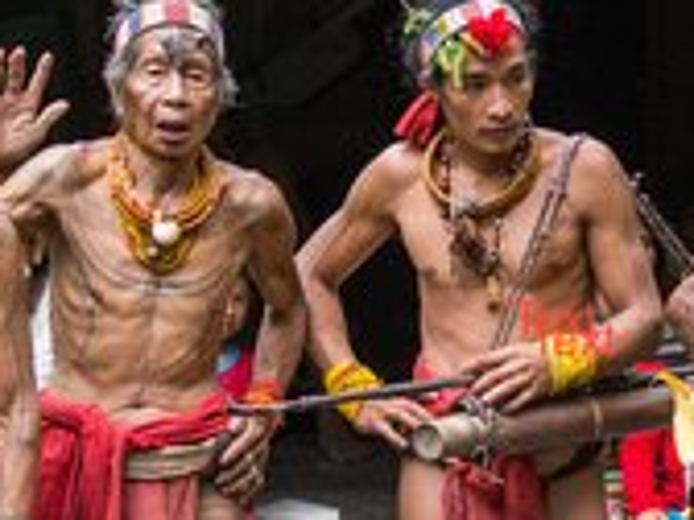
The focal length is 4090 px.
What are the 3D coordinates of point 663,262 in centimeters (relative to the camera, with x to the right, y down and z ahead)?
(98, 1, 1261)

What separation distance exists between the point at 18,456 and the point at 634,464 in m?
3.38

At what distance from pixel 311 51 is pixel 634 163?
47.9 inches

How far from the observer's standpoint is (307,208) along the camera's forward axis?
13.8 m

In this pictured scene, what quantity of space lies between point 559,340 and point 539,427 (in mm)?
188

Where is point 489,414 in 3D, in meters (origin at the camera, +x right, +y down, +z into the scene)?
(0.27, 0.29, 7.76)

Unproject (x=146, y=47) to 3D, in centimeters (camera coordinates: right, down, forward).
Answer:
(-38, -41, 789)

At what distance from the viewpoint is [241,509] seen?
25.9 feet

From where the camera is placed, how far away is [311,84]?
44.9ft

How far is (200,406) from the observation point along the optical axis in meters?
7.88

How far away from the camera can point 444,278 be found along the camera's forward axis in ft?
26.3

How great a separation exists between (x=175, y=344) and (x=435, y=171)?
0.63 m

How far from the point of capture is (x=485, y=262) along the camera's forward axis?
7978 mm

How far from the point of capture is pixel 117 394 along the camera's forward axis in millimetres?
7877

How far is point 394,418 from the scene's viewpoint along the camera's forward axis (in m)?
7.84

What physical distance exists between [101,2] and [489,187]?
566 centimetres

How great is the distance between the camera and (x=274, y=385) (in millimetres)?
8069

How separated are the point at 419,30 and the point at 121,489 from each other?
1087 millimetres
